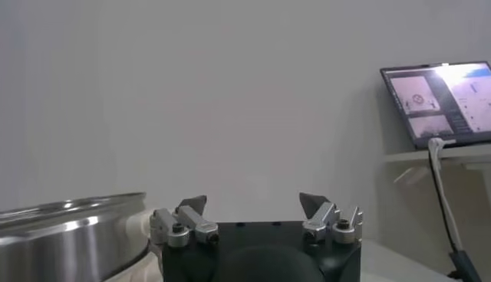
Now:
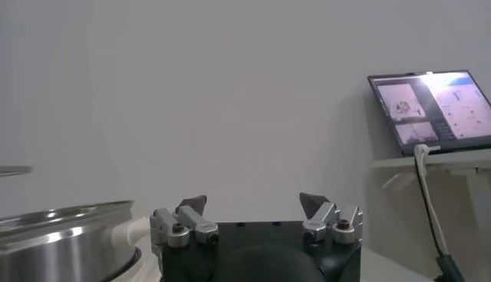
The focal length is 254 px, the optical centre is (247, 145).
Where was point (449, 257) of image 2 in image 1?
[464, 253]
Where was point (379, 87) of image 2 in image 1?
[392, 80]
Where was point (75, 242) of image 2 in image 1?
[92, 231]
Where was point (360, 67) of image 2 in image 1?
[372, 59]
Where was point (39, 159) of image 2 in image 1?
[54, 152]
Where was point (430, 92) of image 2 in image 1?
[445, 84]
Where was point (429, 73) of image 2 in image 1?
[445, 64]
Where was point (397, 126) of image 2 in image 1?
[410, 120]
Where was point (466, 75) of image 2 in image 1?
[483, 66]
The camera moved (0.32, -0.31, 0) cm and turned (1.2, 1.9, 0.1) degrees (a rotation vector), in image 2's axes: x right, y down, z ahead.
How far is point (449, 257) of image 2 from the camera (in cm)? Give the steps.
In image 1: (464, 253)
Lens distortion: small
With the camera's turn undone = (464, 253) rotated by (-1.2, -1.9, -0.1) degrees = (452, 256)
Shift in x = 452 - 449 = 3 px, too small to triangulate
Depth ≈ 44.0 cm
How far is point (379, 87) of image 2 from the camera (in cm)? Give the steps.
In image 1: (392, 80)
Lens distortion: small
With the camera's turn undone = (392, 80) rotated by (-1.2, -1.9, -0.1) degrees = (380, 87)
Shift in x = 380 - 379 = 1 px, too small to triangulate
Depth ≈ 66.3 cm
